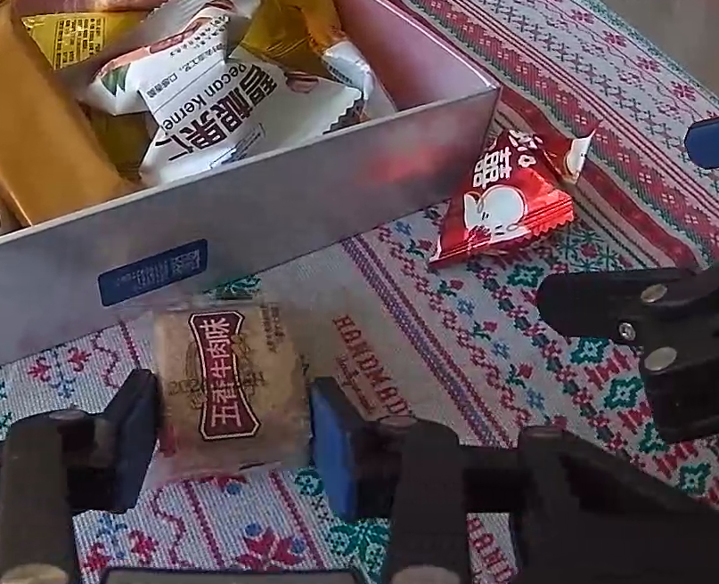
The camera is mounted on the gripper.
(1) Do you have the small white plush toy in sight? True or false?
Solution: False.
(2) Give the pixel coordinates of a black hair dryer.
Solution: Black hair dryer not visible.
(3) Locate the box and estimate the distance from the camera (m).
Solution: <110, 278>, 0.16 meters
